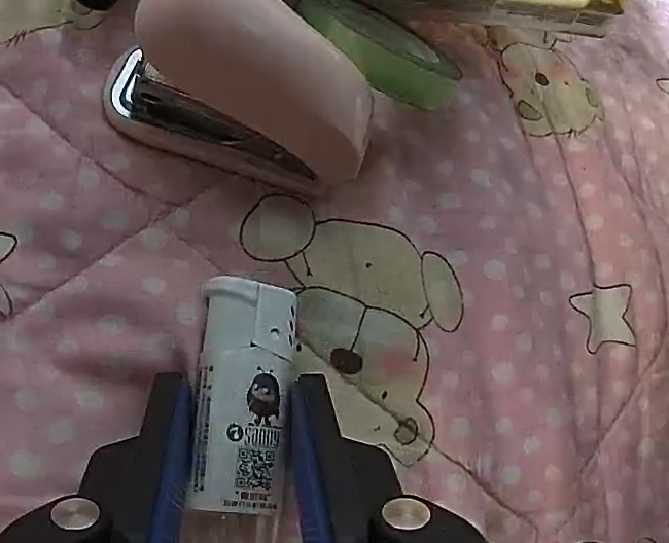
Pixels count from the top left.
Guess how far the spot at pixel (349,137) is from the lens. Use centimetres. Round it.
I'd say 14 centimetres.
How far does the spot at pixel (492,144) lie from the point of view of this shot, in centimetres? Round it.
That's 18 centimetres.
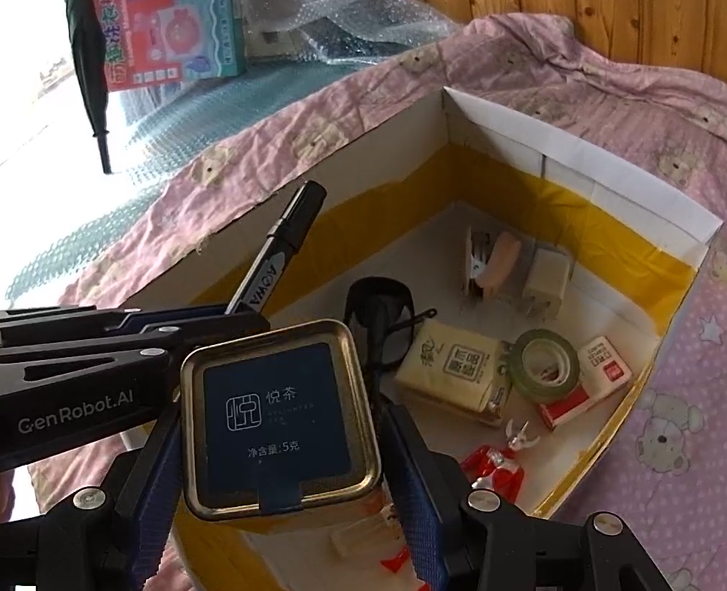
Guess how far the spot at pixel (473,223) is from the lens. Use centimetres. Round it.
I'd say 37 centimetres.
How far does the spot at pixel (519,185) lie from the point of view of this shot, in centimetres? Round it.
That's 31 centimetres.
